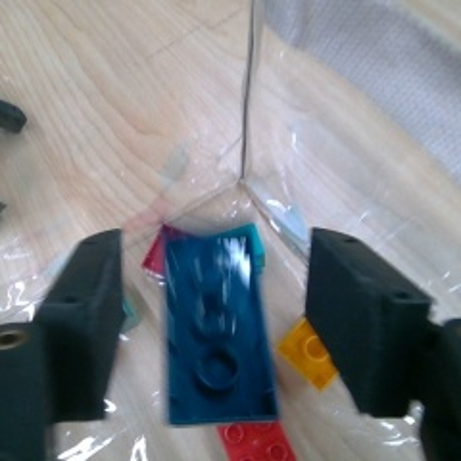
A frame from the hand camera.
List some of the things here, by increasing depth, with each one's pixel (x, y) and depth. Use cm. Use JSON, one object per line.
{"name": "orange toy brick", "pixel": [302, 346], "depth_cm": 22.0}
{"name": "red toy brick", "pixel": [154, 260], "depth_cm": 25.9}

